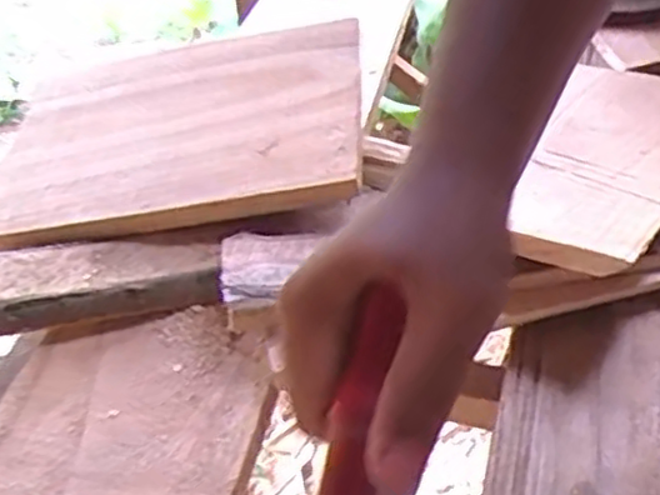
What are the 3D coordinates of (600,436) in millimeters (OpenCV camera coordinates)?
(167, 117, 485)

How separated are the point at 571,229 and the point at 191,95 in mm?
339

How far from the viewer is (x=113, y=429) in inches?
20.49

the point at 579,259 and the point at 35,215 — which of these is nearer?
the point at 579,259

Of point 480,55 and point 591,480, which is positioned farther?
point 591,480

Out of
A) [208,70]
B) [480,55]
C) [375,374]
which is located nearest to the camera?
[375,374]

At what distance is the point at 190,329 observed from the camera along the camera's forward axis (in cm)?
57.7

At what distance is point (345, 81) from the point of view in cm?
65.2

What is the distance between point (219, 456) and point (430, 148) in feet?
0.867

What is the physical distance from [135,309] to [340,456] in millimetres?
351

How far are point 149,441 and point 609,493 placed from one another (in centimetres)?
27.9

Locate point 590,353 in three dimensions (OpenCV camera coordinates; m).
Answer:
(0.176, 0.071, 0.530)

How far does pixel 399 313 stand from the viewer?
270 mm

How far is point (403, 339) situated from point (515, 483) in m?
0.249

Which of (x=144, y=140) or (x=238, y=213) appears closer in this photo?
(x=238, y=213)

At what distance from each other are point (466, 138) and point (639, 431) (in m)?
0.265

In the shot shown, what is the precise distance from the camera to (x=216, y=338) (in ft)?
1.856

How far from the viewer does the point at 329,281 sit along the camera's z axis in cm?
27.5

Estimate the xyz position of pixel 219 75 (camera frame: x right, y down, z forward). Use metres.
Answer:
(-0.093, -0.146, 0.696)

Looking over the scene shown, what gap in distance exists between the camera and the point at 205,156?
627mm

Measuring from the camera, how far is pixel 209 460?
0.493m

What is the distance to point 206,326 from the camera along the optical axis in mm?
576

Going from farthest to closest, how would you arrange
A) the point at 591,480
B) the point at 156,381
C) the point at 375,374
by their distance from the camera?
the point at 156,381
the point at 591,480
the point at 375,374
